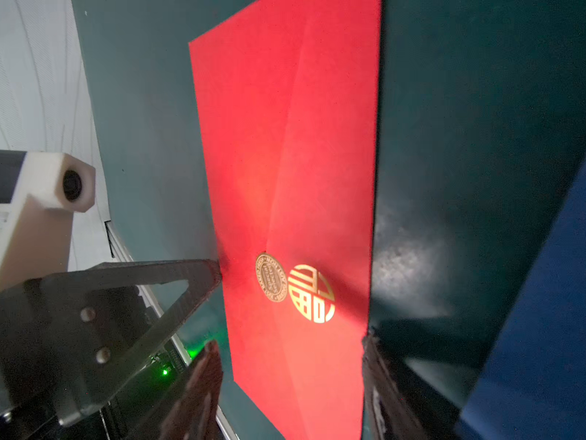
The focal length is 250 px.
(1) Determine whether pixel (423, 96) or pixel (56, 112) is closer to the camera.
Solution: Pixel (423, 96).
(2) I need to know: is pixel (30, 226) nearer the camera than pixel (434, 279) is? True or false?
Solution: False.
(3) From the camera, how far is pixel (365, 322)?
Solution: 0.093m.
